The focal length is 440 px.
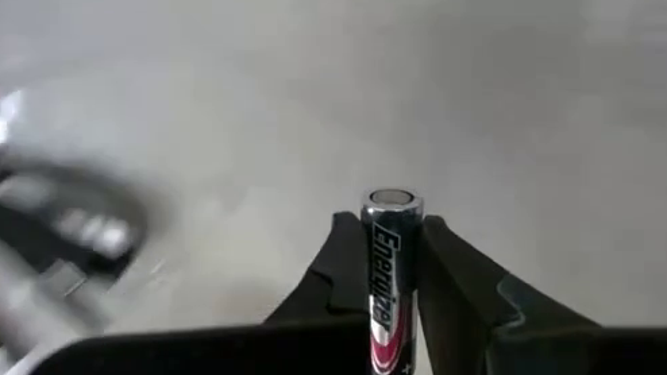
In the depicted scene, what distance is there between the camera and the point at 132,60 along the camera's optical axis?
0.578 feet

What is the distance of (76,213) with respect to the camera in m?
0.221

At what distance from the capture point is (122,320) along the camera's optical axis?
27.1 centimetres

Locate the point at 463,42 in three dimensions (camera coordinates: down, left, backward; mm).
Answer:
(-44, -40, -130)

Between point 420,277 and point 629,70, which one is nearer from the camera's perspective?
point 420,277

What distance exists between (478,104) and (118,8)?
136mm

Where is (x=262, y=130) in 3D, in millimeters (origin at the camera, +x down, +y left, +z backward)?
(-22, 27, -171)

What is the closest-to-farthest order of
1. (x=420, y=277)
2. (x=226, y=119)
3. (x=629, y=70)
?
1. (x=420, y=277)
2. (x=629, y=70)
3. (x=226, y=119)

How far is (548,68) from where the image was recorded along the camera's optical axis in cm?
12.5

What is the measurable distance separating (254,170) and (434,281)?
0.111 metres

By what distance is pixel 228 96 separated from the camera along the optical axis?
16.9 centimetres

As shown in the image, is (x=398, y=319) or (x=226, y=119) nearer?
(x=398, y=319)

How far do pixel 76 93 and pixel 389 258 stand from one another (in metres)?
0.168

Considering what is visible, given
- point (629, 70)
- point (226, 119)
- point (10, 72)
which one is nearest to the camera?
point (629, 70)

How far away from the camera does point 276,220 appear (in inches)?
7.49

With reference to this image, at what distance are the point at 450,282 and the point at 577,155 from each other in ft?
0.277

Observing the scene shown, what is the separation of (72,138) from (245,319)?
11.8 centimetres

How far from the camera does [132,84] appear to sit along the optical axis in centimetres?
18.2

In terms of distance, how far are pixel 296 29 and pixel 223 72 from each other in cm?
3.5

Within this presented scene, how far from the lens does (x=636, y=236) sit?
0.139 metres

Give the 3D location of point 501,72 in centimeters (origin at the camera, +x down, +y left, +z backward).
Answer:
(-3.5, -5.1, -13.0)

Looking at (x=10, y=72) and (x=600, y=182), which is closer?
(x=600, y=182)

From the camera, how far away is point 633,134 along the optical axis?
125 mm
